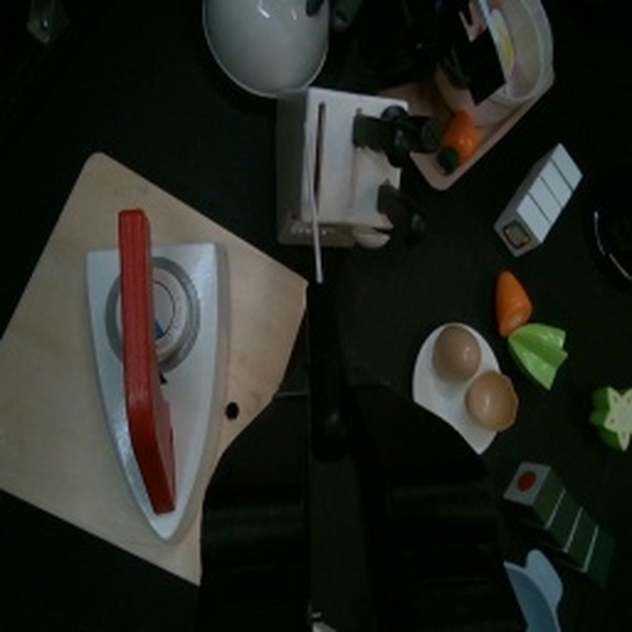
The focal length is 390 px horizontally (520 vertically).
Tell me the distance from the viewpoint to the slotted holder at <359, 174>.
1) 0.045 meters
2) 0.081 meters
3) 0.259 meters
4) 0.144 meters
3) 0.259 meters
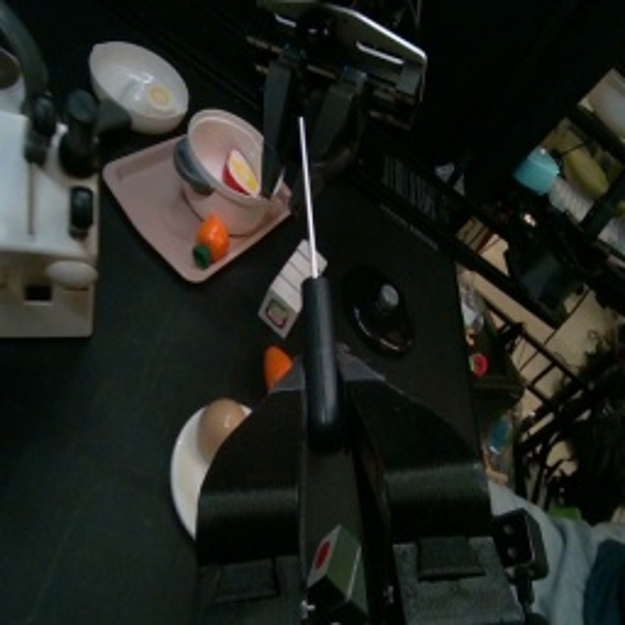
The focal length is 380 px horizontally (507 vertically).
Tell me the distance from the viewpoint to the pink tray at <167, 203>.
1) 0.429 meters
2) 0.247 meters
1) 0.429 meters
